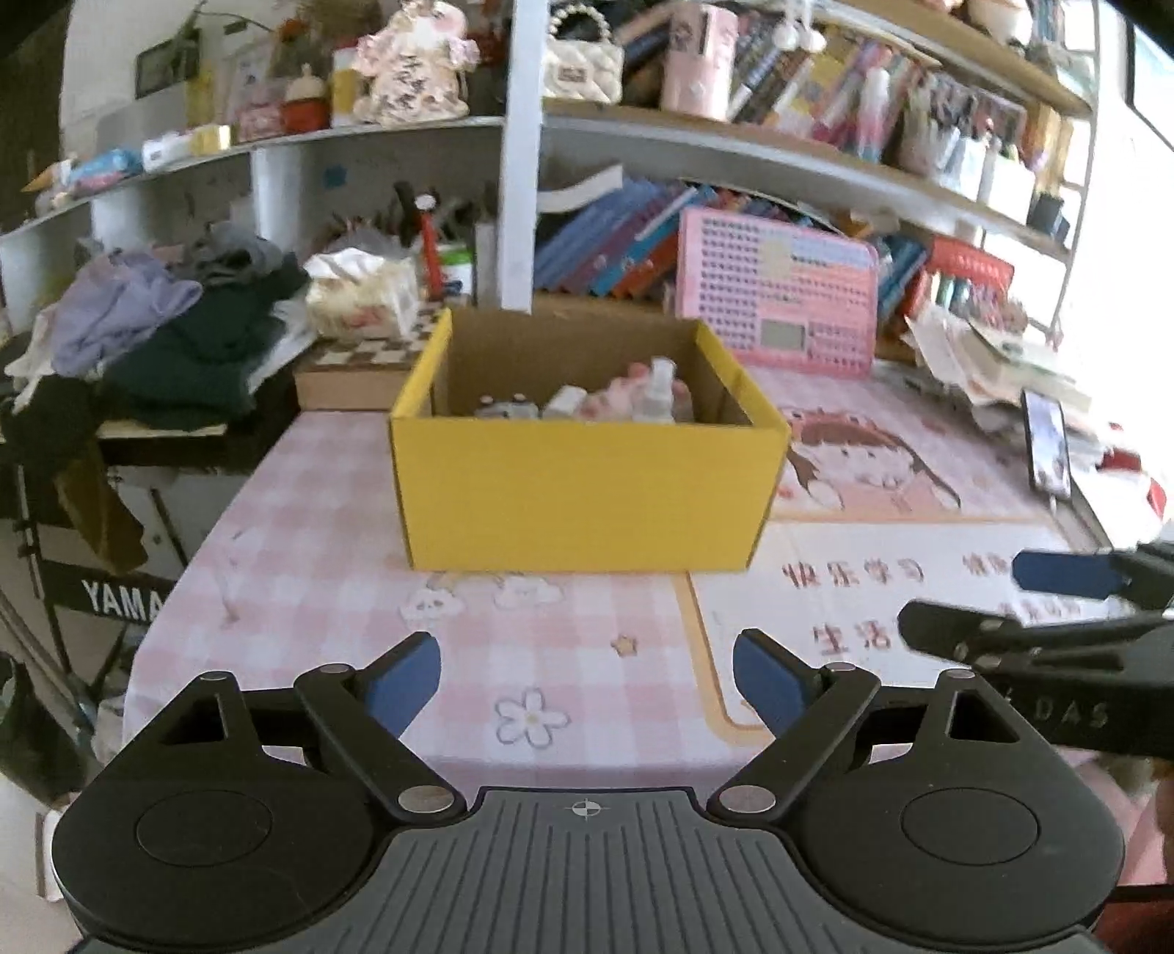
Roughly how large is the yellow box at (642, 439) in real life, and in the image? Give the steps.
True size: about 23.6 cm
Opposite edges: (391, 441), (789, 438)
Apparent size = sqrt((789 - 391)^2 + (441 - 438)^2) = 398 px
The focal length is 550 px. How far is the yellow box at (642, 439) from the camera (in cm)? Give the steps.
Depth = focal length * true size / apparent size = 550 * 23.6 / 398 = 32.6 cm
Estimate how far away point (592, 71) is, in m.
0.53
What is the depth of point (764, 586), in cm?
37.9
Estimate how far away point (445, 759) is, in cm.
25.7
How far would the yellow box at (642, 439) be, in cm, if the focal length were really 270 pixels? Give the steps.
Depth = focal length * true size / apparent size = 270 * 23.6 / 398 = 16.0 cm
